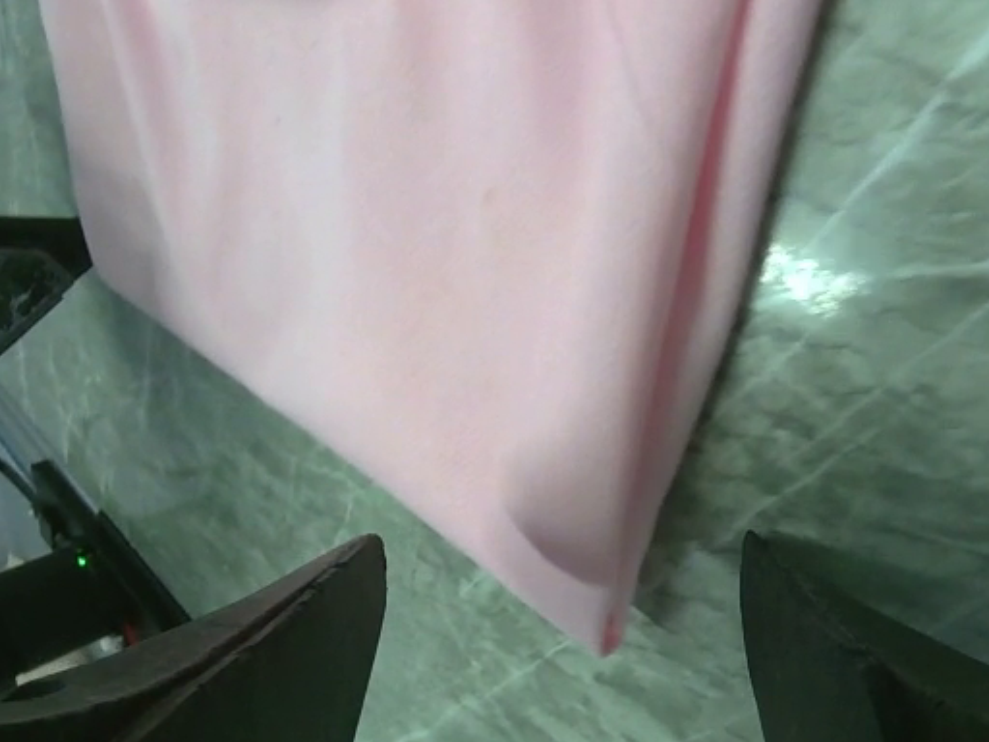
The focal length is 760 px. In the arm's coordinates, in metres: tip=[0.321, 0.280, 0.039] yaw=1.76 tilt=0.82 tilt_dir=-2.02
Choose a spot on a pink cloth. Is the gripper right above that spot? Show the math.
Pink cloth: pixel (452, 227)
Spot straight below the gripper: (582, 540)
Offset right in the picture ≈ -0.039 m
Offset up in the picture ≈ 0.058 m
Picture right, in the arm's axes = (cos(yaw), sin(yaw)) = (cos(1.76), sin(1.76)) = (-0.188, 0.982)
Picture up, in the arm's axes = (-sin(yaw), cos(yaw)) = (-0.982, -0.188)
Move = offset right × picture right + offset up × picture up = -0.039 × (-0.188, 0.982) + 0.058 × (-0.982, -0.188) = (-0.050, -0.049) m
Target = tip + move = (0.321, 0.280) + (-0.050, -0.049) = (0.271, 0.231) m
Length of the move = √((-0.050)² + (-0.049)²) = 0.070 m
Lined up (within 0.02 m)? 0.070 ≥ 0.02, so no
